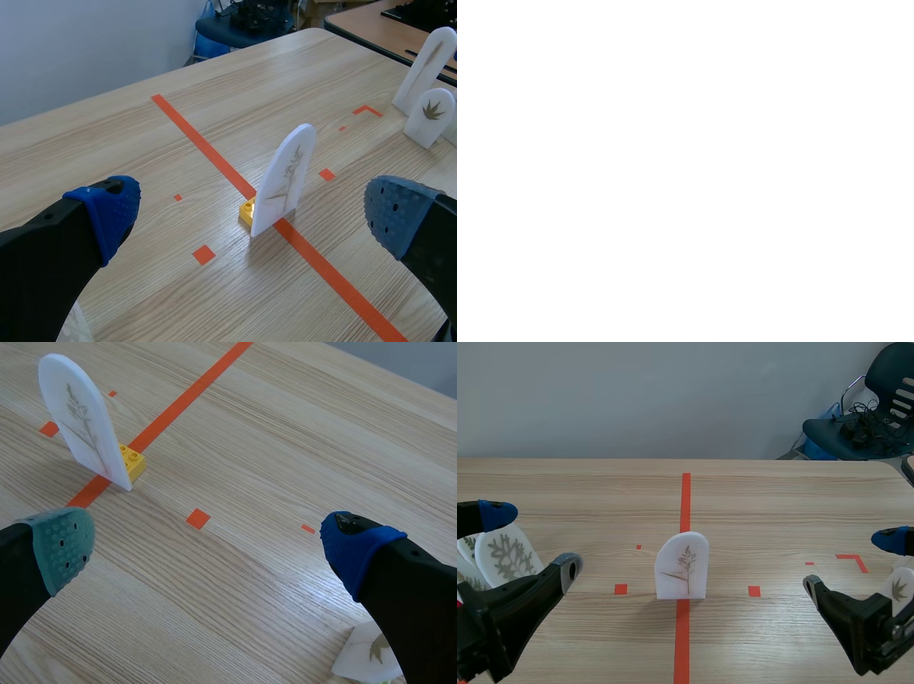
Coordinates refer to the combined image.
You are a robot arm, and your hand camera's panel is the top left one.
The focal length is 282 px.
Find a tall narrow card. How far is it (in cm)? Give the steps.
Pixel: (428, 67)
Opposite edges: (413, 61), (436, 76)
Size in the image = √((436 − 413)² + (76 − 61)²) = 27 px
Physical size ≈ 4.8 cm
Distance = focal length × physical size ÷ size in the image = 282 × 4.8 ÷ 27 = 50.1 cm
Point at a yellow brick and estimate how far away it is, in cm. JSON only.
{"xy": [247, 210], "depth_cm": 34.6}
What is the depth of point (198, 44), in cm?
176.3
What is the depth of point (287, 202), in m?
0.343
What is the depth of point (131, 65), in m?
1.414
